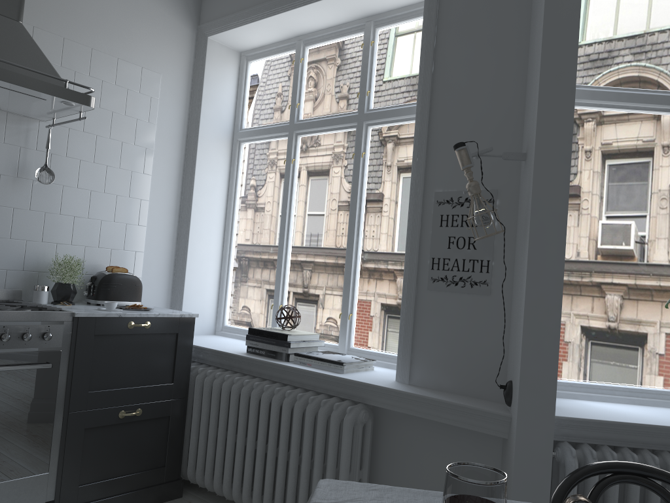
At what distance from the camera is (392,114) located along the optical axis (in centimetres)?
329

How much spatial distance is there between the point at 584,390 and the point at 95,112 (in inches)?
121

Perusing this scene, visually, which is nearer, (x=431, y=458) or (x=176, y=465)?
(x=431, y=458)

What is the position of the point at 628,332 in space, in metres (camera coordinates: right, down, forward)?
(1.37, 0.38, 2.71)

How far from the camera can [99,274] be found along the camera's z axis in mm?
3374

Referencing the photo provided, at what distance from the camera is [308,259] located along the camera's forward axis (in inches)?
144

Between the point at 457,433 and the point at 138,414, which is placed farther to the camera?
the point at 138,414

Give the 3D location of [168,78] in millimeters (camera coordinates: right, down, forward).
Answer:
(-1101, -1144, 3836)

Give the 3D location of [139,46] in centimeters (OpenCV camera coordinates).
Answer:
(-123, -130, 367)

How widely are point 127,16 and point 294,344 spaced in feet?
7.50

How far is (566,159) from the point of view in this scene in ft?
6.97

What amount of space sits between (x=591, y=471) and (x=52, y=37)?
336 cm

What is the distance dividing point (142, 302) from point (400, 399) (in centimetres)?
196

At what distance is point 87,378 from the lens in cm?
283

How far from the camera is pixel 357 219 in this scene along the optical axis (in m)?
3.40

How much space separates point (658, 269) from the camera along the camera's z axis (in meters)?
2.72

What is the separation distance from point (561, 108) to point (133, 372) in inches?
94.0

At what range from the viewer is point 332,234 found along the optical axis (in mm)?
3544

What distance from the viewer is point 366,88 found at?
11.3 feet

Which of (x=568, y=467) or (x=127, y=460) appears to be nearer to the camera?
(x=568, y=467)

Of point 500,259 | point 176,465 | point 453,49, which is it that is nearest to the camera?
point 500,259

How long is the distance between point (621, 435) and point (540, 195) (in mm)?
1014

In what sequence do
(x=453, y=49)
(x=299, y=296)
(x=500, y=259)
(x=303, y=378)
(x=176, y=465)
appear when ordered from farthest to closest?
(x=299, y=296) → (x=176, y=465) → (x=303, y=378) → (x=453, y=49) → (x=500, y=259)
